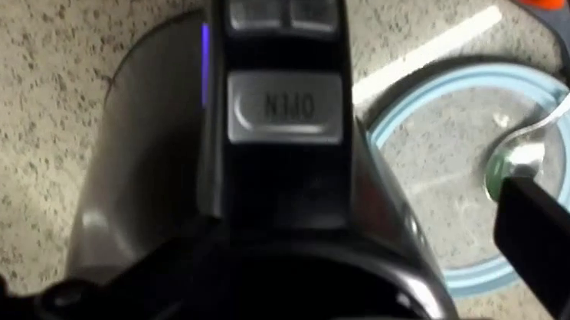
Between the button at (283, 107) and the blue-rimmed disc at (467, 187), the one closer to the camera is the button.
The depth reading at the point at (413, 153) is 41.3 centimeters.
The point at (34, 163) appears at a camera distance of 36.8 centimeters.
